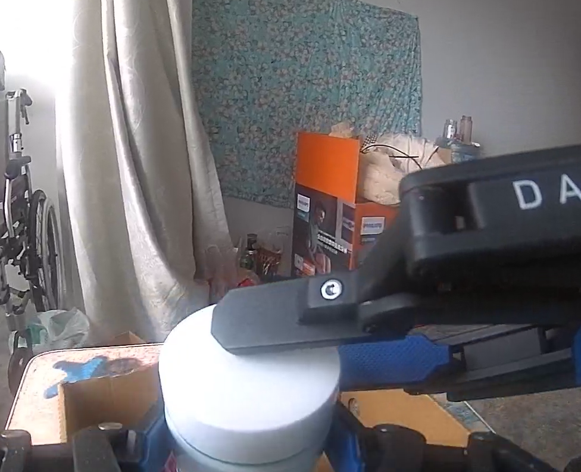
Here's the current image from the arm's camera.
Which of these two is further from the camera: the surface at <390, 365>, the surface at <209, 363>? The surface at <390, 365>
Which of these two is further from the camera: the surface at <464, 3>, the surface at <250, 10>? The surface at <464, 3>
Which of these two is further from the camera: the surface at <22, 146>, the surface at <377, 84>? The surface at <377, 84>
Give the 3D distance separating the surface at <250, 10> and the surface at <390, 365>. 7.0 ft
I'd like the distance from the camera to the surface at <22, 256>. 4.2 ft
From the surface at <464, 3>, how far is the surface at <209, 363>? 9.8 ft
